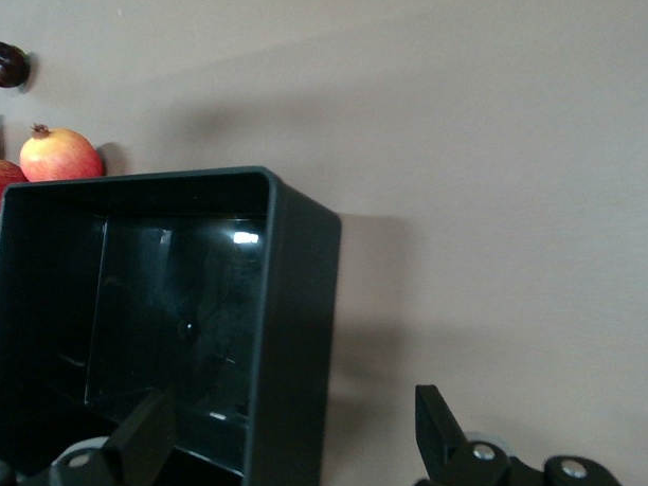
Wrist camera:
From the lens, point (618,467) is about 21.8 centimeters away.
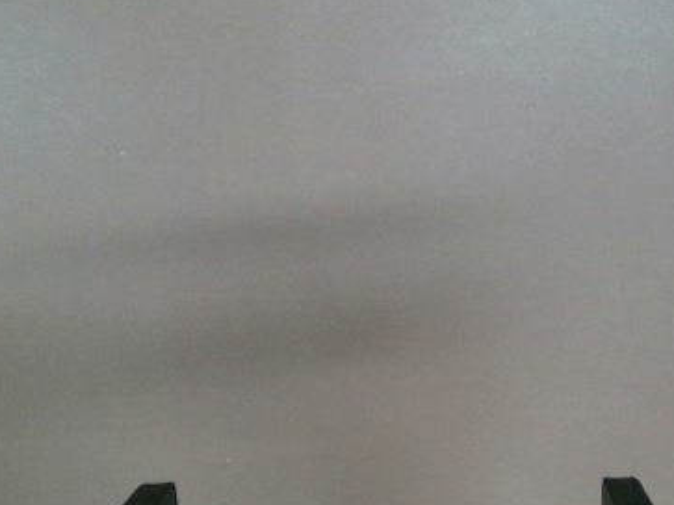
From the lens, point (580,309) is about 60.4 centimeters away.
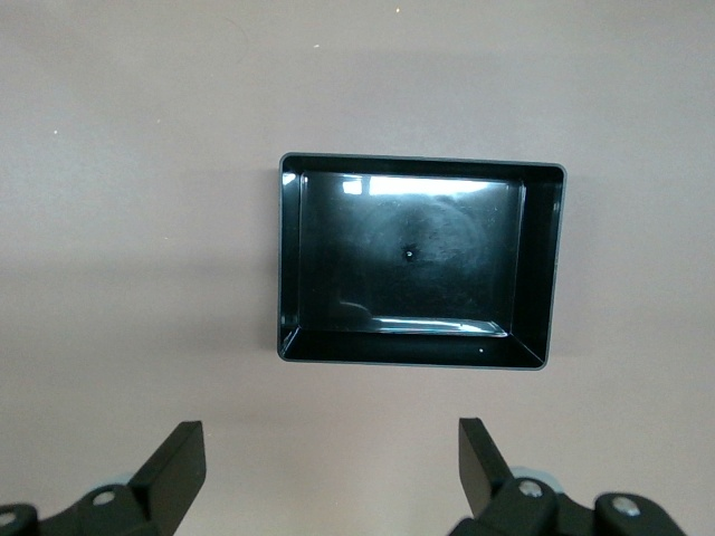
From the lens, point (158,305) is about 60.4 centimeters away.
